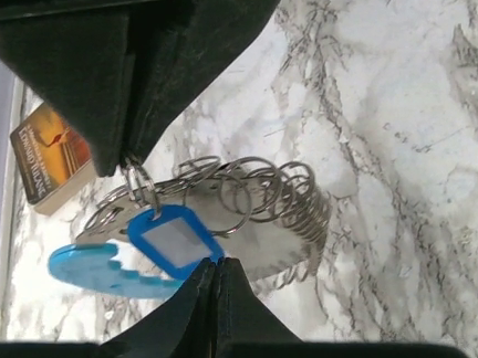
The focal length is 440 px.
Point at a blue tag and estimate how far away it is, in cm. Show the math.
Location: (175, 241)
Edges: (151, 258), (199, 221)
Size in the image = √((199 - 151)² + (258 - 221)²) = 61 px
True size ≈ 2.1 cm
Distance = focal length × true size / size in the image = 440 × 2.1 / 61 = 15.1 cm
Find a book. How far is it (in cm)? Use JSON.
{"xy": [54, 164], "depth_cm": 48.3}
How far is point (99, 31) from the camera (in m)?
0.073
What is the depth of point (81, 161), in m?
0.465
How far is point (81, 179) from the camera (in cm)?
47.4
